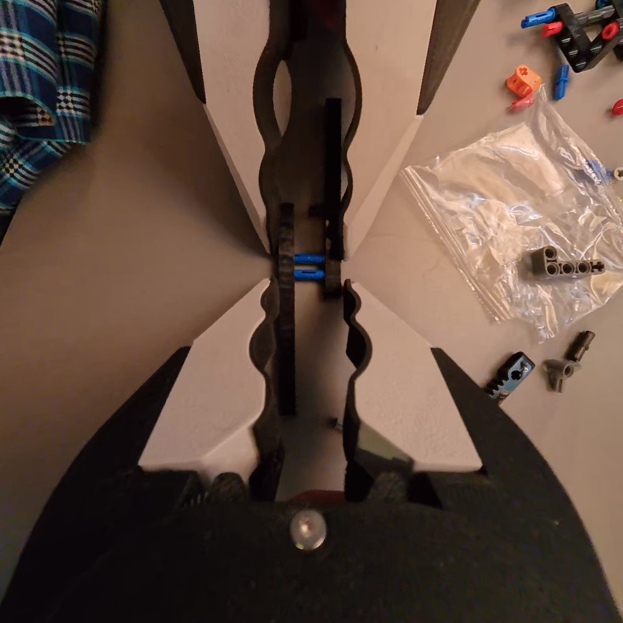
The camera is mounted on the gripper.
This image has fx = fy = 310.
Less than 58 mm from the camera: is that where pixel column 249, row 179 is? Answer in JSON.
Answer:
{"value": false}
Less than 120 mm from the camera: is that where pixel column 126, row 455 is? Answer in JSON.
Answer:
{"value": true}
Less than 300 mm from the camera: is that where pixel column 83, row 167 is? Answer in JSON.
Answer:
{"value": true}
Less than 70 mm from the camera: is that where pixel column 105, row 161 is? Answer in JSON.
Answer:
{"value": false}
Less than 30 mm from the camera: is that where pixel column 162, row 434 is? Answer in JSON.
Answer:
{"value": false}
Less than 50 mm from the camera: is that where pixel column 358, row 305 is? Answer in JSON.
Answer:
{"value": false}
